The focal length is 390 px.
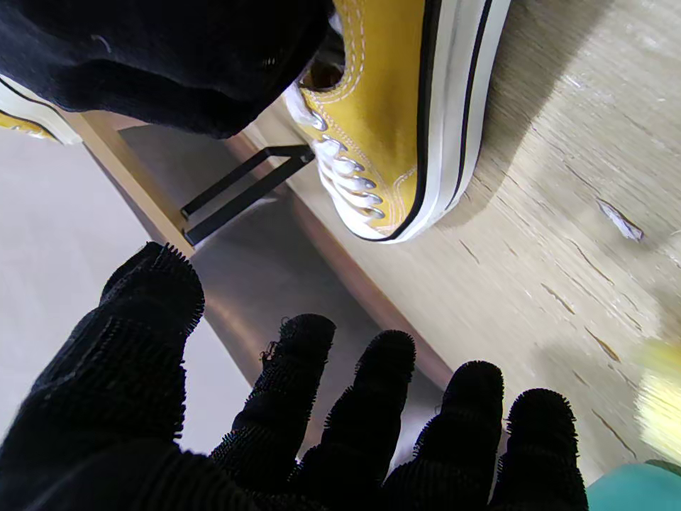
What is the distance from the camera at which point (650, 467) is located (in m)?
0.217

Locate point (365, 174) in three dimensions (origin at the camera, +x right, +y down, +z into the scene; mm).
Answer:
(10, -34, 167)

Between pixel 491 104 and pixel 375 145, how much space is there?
48mm

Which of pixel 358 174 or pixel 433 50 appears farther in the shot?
pixel 358 174

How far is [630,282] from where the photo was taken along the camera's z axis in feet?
0.511

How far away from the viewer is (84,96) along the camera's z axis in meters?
0.085

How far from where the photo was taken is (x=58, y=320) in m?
0.536

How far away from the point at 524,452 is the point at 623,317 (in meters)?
0.103

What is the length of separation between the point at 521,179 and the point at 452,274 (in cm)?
13.3

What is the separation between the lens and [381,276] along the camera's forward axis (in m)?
0.480

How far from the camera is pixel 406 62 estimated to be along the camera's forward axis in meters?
0.120

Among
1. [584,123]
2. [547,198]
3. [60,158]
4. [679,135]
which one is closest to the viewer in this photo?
[679,135]

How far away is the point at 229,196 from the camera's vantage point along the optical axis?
0.570 metres

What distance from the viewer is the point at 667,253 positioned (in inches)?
5.29

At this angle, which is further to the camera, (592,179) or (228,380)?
(228,380)

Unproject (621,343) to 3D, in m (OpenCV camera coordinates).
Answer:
(0.126, 0.040, 0.182)

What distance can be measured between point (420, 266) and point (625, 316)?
0.181 meters

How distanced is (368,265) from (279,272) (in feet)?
0.441

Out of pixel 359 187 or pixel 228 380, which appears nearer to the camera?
pixel 359 187

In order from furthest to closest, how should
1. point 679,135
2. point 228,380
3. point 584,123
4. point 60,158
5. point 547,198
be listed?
point 60,158 → point 228,380 → point 547,198 → point 584,123 → point 679,135

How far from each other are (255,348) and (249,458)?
0.419m

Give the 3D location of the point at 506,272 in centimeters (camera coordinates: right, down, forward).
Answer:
(9.4, 1.0, 23.0)

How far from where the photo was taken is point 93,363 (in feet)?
0.200
